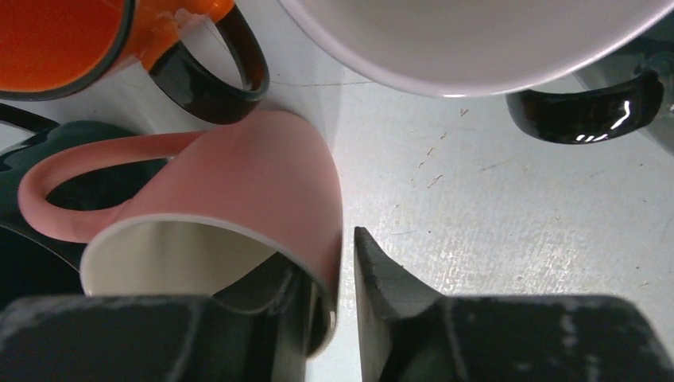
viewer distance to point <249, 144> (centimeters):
12.5
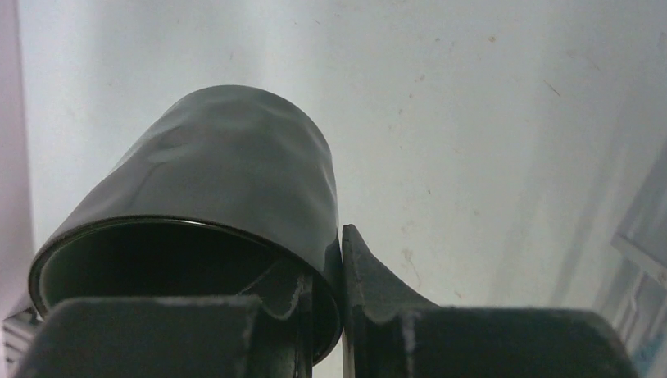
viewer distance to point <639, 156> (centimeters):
25.0
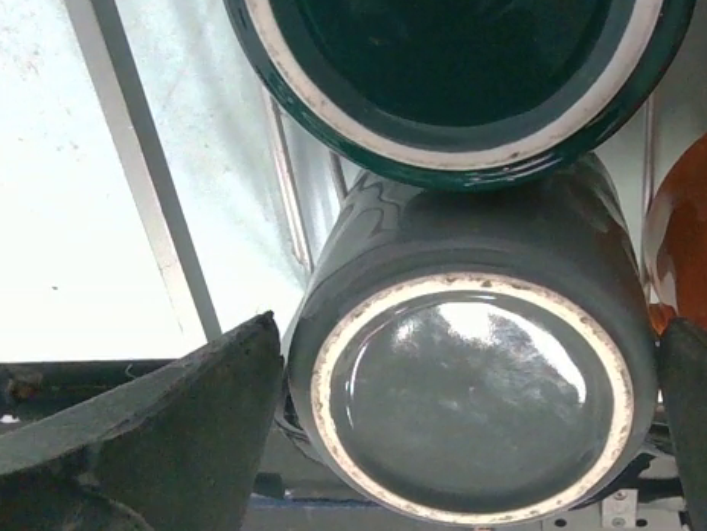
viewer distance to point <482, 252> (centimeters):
12.6
